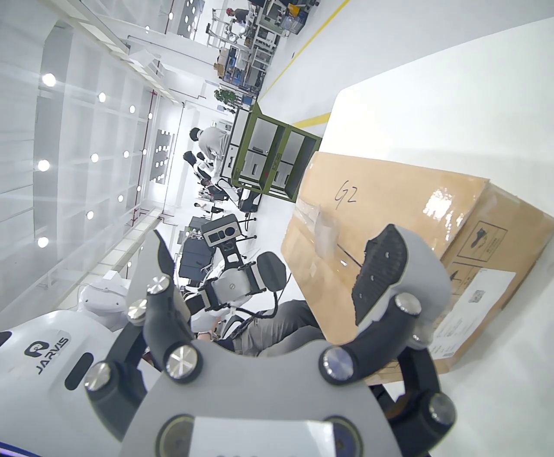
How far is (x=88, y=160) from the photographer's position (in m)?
4.344

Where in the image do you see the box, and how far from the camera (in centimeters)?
(389, 195), 22.6 centimeters

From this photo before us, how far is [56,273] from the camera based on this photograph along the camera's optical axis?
395.5 centimetres

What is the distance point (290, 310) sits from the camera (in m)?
1.077

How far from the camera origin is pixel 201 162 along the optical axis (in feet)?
12.126

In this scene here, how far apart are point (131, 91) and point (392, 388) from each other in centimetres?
694.6

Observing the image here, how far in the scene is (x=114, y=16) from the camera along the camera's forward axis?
3.375m

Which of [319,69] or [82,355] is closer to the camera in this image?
[82,355]

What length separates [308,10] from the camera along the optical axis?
3458 mm

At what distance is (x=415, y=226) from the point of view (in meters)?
0.190

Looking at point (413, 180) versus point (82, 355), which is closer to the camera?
point (413, 180)

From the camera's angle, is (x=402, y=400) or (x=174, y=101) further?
(x=174, y=101)

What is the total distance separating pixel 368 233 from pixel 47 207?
18.129ft

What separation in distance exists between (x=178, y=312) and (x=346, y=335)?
0.764 ft

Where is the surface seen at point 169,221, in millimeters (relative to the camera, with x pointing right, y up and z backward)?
(-3169, 43, -6377)

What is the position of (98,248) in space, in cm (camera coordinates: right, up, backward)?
(-438.7, -64.1, -511.5)

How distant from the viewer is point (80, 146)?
400.5 cm

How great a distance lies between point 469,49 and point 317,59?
3.132 meters
